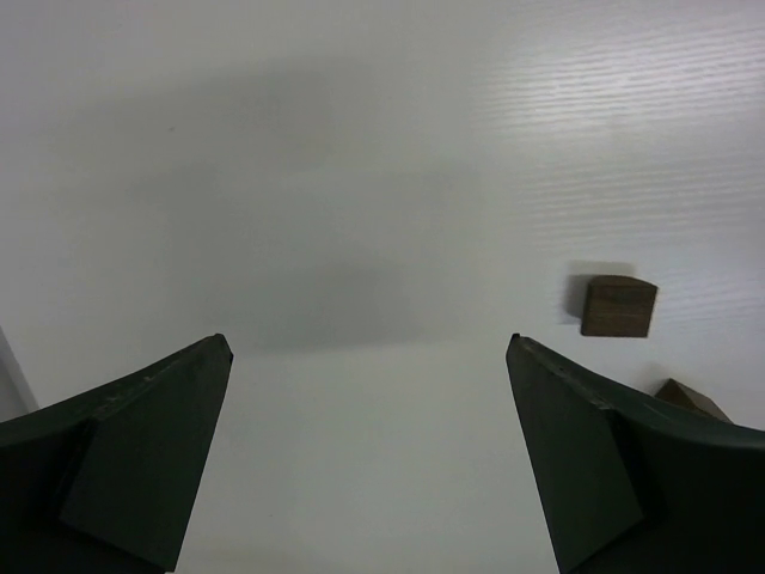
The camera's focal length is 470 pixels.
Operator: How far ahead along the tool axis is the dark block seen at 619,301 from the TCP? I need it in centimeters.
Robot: 6.7 cm.
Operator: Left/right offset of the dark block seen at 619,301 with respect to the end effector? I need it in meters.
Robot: Right 0.128 m.
